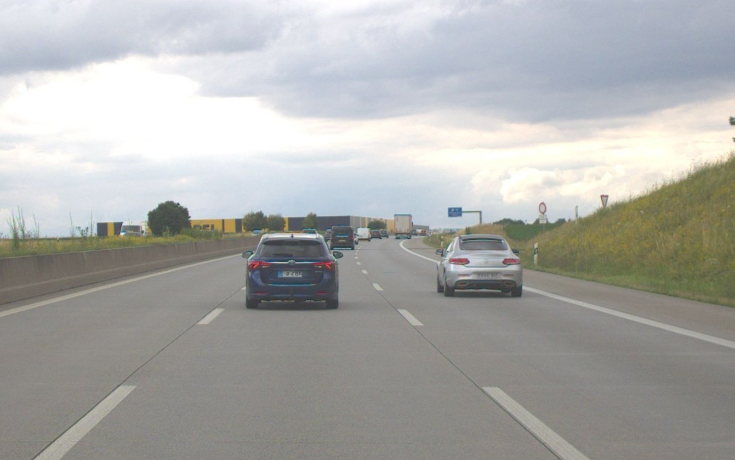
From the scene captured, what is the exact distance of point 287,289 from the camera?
109 feet

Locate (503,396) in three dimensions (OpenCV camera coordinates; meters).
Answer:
(1.26, 1.52, 17.31)

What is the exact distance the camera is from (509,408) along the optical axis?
16.1 meters

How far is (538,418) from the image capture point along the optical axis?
15.3m

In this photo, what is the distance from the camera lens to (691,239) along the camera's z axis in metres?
69.9

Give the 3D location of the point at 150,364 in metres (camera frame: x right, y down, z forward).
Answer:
(-2.44, 1.49, 21.04)

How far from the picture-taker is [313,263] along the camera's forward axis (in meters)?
33.5

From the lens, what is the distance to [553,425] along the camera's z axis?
14.8 meters

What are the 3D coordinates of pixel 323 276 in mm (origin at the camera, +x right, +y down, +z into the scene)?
(-790, 819, 33304)

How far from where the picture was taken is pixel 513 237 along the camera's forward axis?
4222cm

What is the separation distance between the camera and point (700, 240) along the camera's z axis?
67994 mm

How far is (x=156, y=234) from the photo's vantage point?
2948 inches
